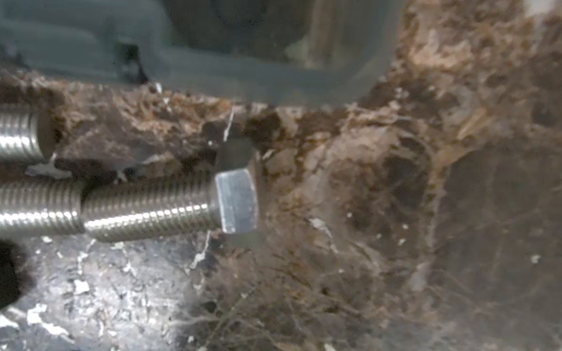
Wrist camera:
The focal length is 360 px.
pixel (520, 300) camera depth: 12 cm.
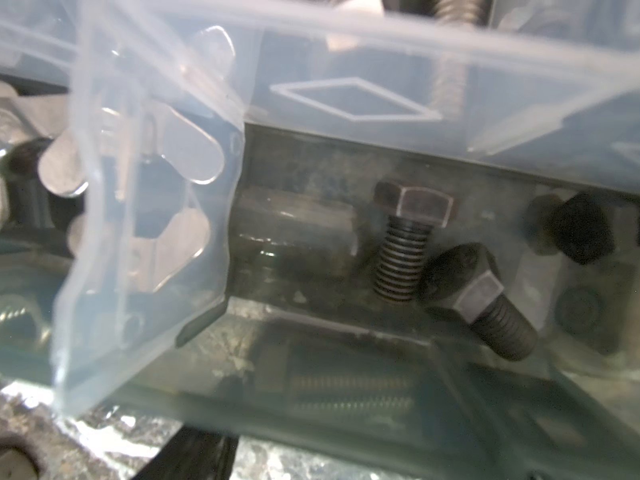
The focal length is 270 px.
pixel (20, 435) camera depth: 12 cm.
